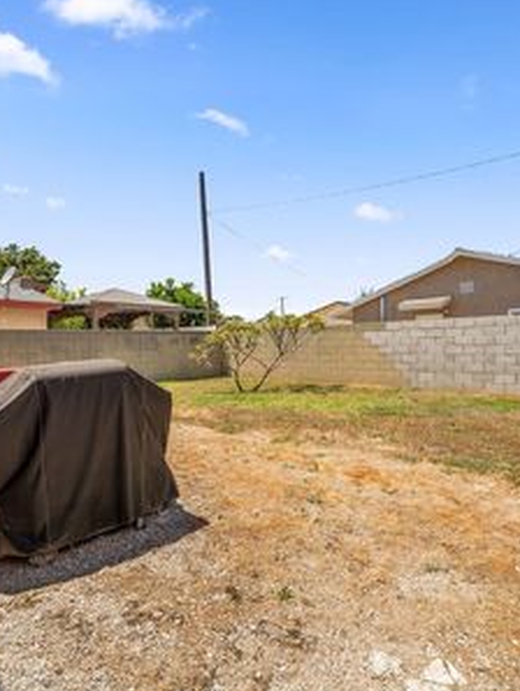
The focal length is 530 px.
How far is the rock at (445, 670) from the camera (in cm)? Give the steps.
Edge pixels: (423, 669), (464, 682)
Real span ≈ 18.7 cm
Span in pixels = √((464 − 423)² + (682 − 669)²) = 43 px
Depth = focal length × real span / span in pixels = 530 × 18.7 / 43 = 230.5 cm
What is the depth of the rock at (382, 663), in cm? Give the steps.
Edge pixels: (368, 663), (400, 663)
Real span ≈ 14.5 cm
Span in pixels = 400 − 368 = 32 px
Depth = focal length × real span / span in pixels = 530 × 14.5 / 32 = 240.2 cm
